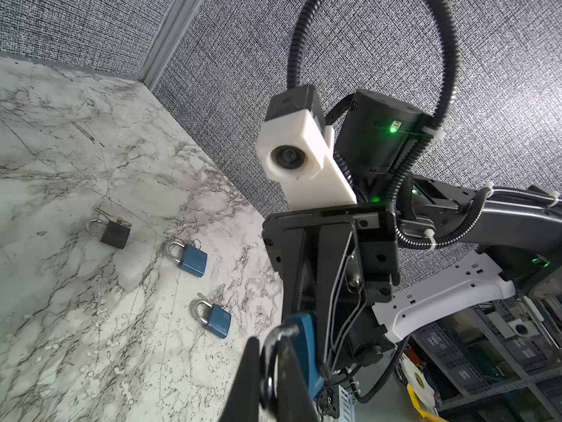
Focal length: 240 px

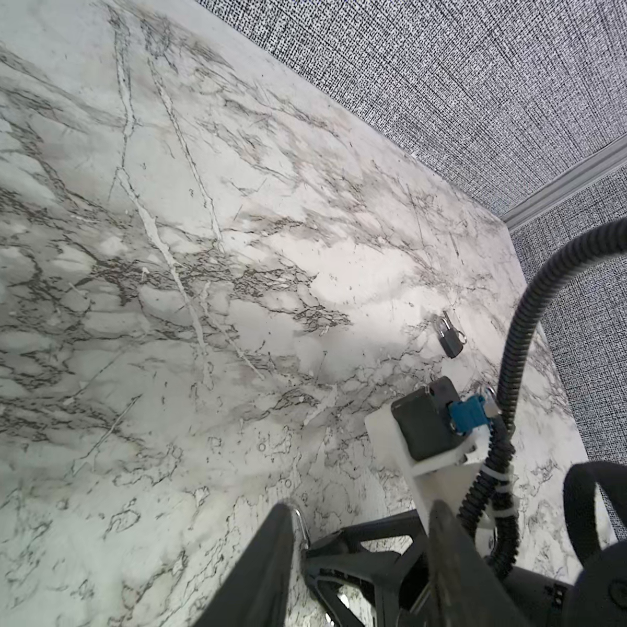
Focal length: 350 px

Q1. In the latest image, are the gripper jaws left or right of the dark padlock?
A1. left

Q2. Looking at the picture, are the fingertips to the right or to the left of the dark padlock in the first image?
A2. right

